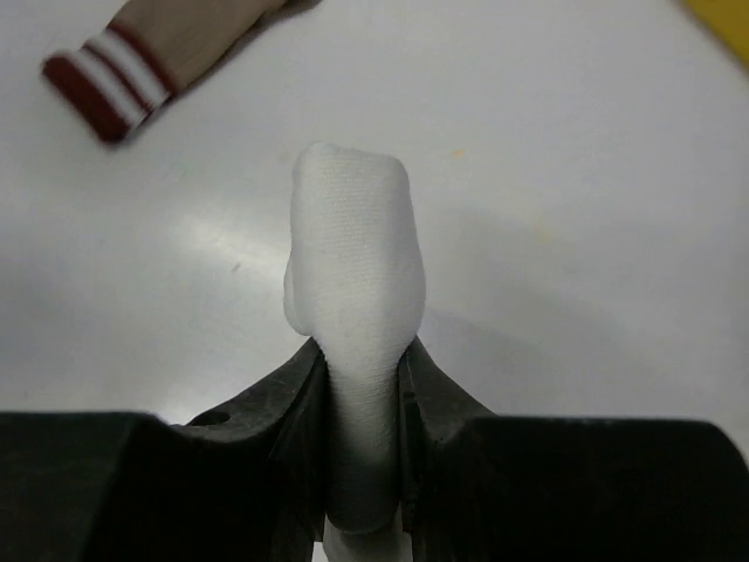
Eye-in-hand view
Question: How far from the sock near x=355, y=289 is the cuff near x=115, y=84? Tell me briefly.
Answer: About 26.1cm apart.

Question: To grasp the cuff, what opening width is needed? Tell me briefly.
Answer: Probably around 5.6cm.

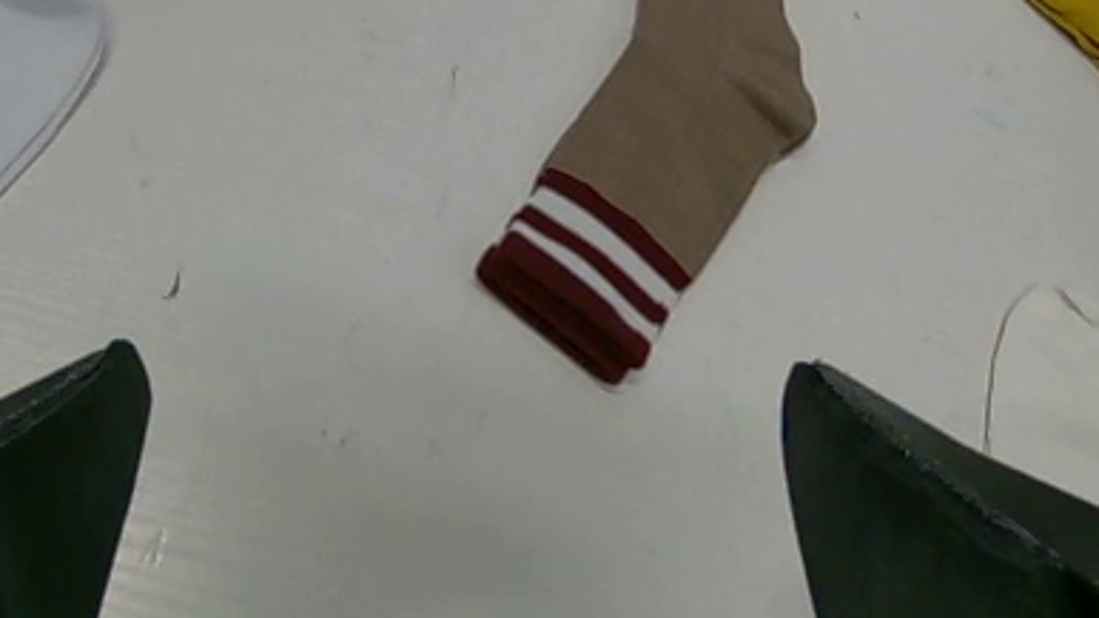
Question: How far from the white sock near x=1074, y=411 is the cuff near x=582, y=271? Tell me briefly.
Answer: About 25.2cm apart.

